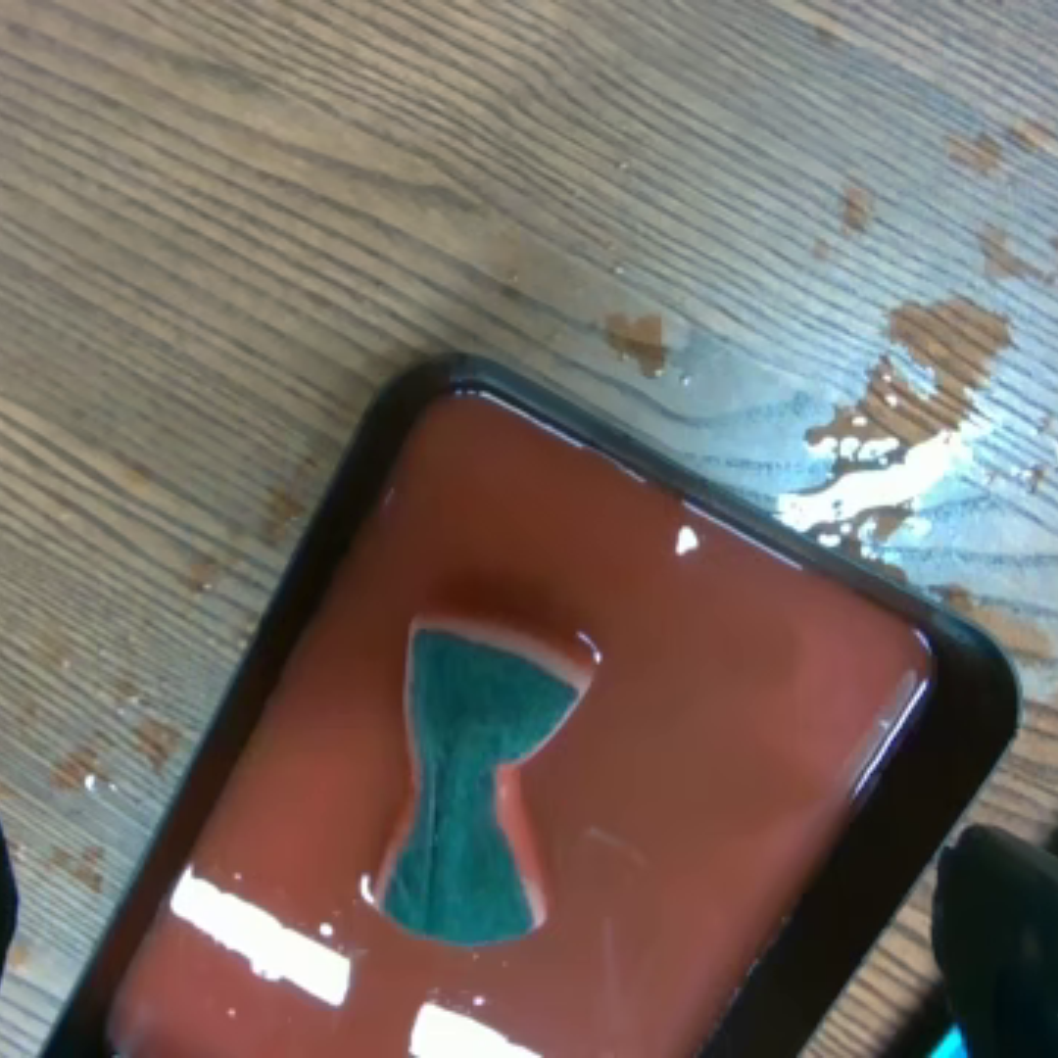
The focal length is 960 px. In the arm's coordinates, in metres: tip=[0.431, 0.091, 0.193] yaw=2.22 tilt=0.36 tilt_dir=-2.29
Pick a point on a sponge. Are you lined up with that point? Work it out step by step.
Sponge: pixel (495, 677)
Where the gripper would land: (523, 580)
Gap right in the image ~ -0.007 m
Gap up in the image ~ -0.024 m
Image right, in the arm's axes = (cos(yaw), sin(yaw)) = (cos(2.22), sin(2.22)) = (-0.605, 0.797)
Image up, in the arm's axes = (-sin(yaw), cos(yaw)) = (-0.797, -0.605)
Move = gap right * image right + gap up * image up = -0.007 * (-0.605, 0.797) + (-0.024) * (-0.797, -0.605) = (0.023, 0.009) m
Target = tip + move = (0.431, 0.091) + (0.023, 0.009) = (0.454, 0.100) m
Length of the move = sqrt(0.023**2 + 0.009**2) = 0.025 m
Lined up (within 0.02 m)? 0.025 >= 0.02, so no
